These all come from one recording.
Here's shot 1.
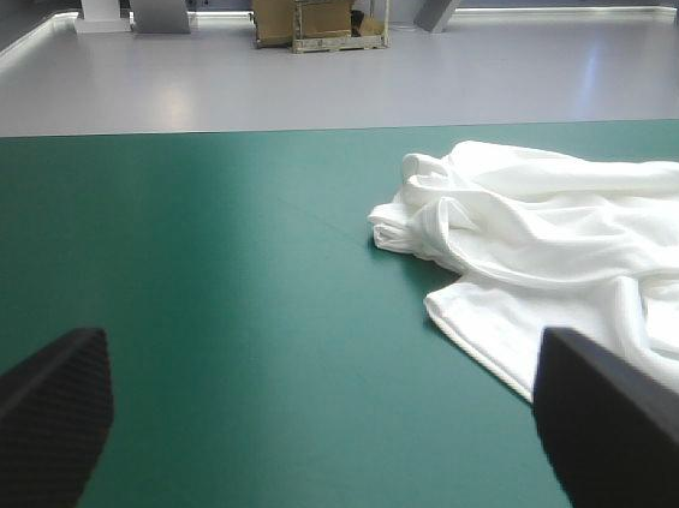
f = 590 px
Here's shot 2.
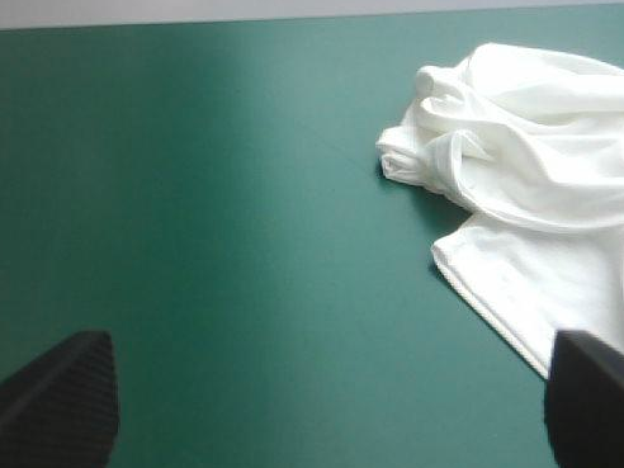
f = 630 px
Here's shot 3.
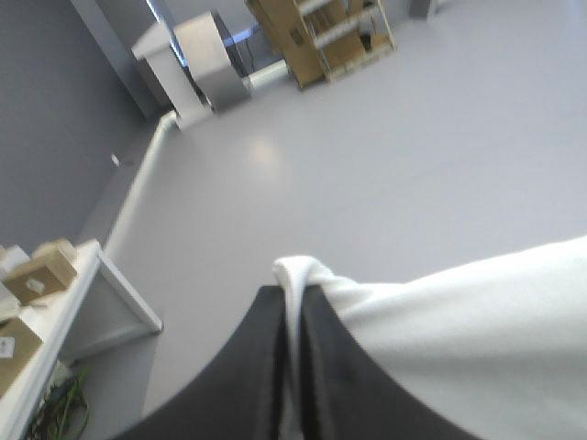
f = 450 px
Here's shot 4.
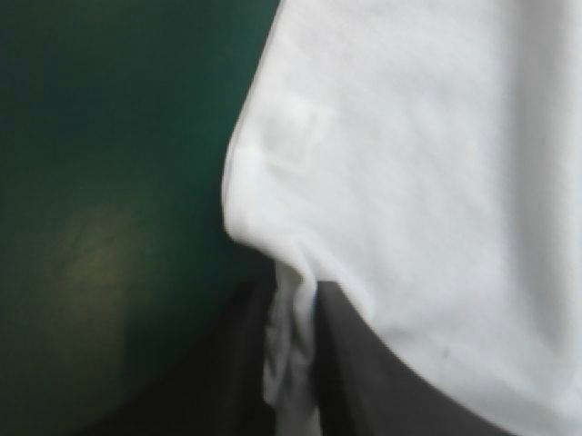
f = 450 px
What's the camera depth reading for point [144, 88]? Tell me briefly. Roughly 115 mm.
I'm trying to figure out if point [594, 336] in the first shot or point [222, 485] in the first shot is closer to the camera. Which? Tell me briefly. Point [222, 485] in the first shot, it seems.
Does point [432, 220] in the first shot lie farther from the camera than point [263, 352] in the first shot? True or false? true
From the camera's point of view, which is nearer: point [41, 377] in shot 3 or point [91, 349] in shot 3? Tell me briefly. Pretty sure it's point [41, 377] in shot 3.
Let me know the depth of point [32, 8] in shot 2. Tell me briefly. Roughly 689 mm.
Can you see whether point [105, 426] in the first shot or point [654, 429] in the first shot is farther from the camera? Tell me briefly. Point [105, 426] in the first shot, it's more distant.
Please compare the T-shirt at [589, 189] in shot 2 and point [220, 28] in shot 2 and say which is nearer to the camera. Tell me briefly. That would be the T-shirt at [589, 189] in shot 2.
